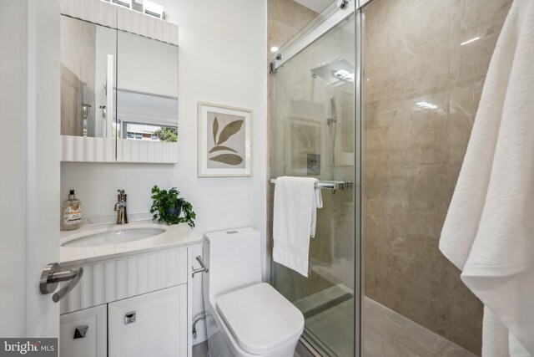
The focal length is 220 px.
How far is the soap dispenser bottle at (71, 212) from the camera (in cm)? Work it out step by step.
Edges: (72, 189), (72, 230)
Real span ≈ 19.7 cm
Span in pixels = 230 - 189 = 41 px
Distance = focal length * real span / span in pixels = 220 * 19.7 / 41 = 105.7 cm
